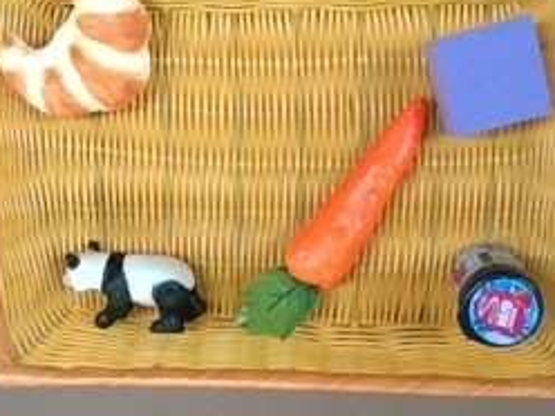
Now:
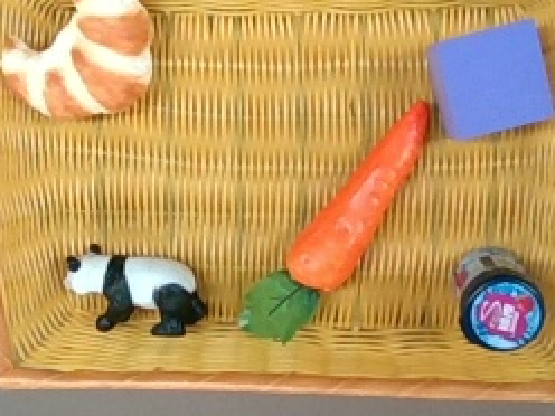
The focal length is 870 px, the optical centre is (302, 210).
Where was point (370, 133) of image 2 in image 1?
[368, 129]
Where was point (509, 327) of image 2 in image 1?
[507, 323]
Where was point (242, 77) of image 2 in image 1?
[241, 74]
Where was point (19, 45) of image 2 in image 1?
[17, 43]
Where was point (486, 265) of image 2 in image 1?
[485, 260]
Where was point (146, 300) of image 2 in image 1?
[145, 297]
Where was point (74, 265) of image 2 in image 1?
[73, 262]
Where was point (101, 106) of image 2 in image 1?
[100, 103]
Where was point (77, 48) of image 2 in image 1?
[75, 45]
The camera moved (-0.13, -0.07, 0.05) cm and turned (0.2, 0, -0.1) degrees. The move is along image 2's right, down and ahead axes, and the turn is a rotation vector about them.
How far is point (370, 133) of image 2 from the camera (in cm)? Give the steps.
In image 1: (368, 129)
Lens distortion: small
With the camera's turn undone = (368, 129) rotated by (-0.2, 0, 0.1) degrees = (368, 132)
Parallax in x = 368 - 370 = -2 px, too small to triangulate
Depth by eye ≈ 58.8 cm
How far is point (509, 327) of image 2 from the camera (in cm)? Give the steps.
In image 1: (507, 323)
Lens distortion: small
With the camera's turn undone = (507, 323) rotated by (-0.2, 0, 0.1) degrees = (507, 326)
Parallax in x = 507 - 509 = -2 px, too small to triangulate
Depth by eye ≈ 50.9 cm
